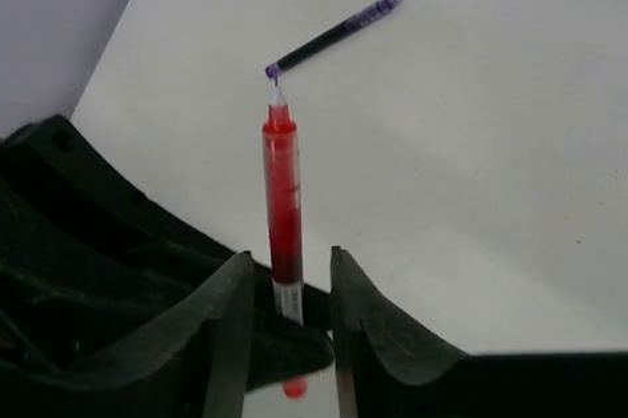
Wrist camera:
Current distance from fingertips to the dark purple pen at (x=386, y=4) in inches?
10.1 inches

